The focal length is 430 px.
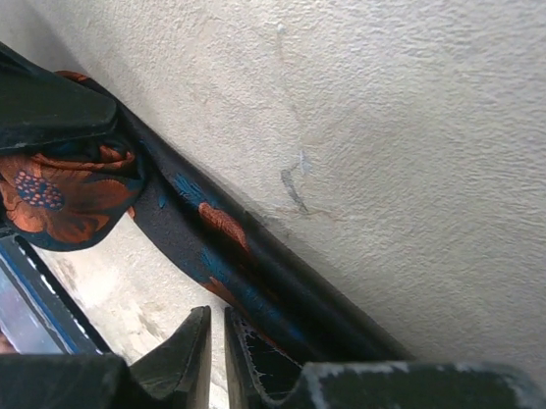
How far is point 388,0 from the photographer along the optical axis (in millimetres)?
68

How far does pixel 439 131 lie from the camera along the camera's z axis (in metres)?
0.07

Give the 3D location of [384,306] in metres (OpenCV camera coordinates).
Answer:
(0.025, 0.024, 0.102)

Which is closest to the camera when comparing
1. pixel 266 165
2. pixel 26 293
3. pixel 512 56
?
pixel 512 56

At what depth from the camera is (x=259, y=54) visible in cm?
8.9

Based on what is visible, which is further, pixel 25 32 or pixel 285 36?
pixel 25 32

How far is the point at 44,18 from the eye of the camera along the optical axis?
136 mm

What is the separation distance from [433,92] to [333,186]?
0.097 feet

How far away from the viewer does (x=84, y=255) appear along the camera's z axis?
23.4cm

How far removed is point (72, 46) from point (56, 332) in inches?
12.44

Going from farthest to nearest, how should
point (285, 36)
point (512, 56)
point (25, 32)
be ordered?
point (25, 32) > point (285, 36) > point (512, 56)

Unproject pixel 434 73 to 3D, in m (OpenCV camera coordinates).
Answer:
(0.025, -0.021, 0.070)

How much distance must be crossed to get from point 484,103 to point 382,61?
1.7cm

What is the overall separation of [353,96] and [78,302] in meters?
0.29

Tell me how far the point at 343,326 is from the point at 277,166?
1.69 inches

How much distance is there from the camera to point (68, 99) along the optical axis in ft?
0.39

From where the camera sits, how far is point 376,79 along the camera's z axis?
7.6 cm

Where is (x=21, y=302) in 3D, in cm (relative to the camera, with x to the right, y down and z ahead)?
(-27.6, 10.8, 43.6)

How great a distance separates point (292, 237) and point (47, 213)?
7.0cm

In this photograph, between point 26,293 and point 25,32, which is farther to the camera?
point 26,293

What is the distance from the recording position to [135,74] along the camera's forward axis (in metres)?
0.12

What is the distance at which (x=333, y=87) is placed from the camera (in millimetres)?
82
